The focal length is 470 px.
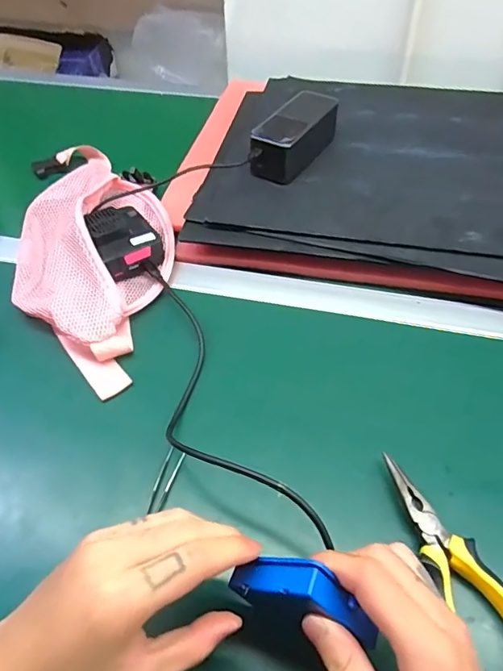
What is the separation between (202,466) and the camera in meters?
0.383

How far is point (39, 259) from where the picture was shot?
0.529 metres

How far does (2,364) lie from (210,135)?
0.415 meters

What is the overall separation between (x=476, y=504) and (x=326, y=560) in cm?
17.2

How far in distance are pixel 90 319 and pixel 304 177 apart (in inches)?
11.41

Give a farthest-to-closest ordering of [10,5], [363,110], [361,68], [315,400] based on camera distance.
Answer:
[10,5] > [361,68] > [363,110] > [315,400]

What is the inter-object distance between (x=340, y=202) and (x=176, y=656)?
43.4cm

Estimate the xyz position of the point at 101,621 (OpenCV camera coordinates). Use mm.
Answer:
(-65, 125, 207)

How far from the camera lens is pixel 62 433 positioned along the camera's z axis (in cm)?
39.8

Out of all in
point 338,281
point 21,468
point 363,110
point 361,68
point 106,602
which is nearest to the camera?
point 106,602

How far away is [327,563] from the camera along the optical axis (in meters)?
0.243

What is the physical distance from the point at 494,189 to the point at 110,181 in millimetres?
441

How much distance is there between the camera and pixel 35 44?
134.5 cm

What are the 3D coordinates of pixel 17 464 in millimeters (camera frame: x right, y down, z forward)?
(-188, 104, 381)

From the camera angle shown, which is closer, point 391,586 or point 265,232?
point 391,586

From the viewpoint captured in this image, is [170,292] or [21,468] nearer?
[21,468]

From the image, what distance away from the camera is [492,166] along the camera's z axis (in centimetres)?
54.6

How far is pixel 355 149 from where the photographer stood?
1.918 ft

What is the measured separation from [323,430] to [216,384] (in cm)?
10.4

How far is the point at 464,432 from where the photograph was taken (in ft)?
1.321

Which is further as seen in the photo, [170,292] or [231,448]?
[170,292]

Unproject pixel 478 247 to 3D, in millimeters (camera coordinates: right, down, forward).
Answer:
(226, -87, 472)

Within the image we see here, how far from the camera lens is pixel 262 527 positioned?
355 millimetres
